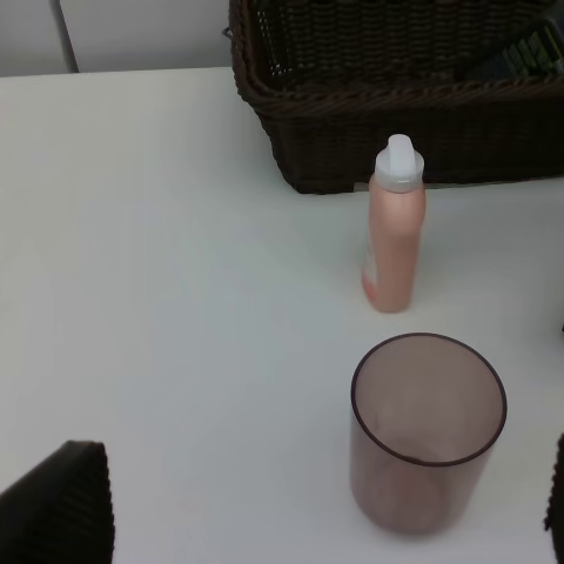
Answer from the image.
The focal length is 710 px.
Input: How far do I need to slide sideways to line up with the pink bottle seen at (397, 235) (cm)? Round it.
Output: 5cm right, more or less.
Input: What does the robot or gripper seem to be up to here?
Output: Possibly reaching for tabletop items
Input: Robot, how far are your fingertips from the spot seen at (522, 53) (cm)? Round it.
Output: Estimated at 45cm.
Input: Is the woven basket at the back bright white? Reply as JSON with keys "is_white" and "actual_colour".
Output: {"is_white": false, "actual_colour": "dark brown"}
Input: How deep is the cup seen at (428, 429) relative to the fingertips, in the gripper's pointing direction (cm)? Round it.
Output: It's 22cm.
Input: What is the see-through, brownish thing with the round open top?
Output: It looks like an empty tinted plastic cup or tumbler.
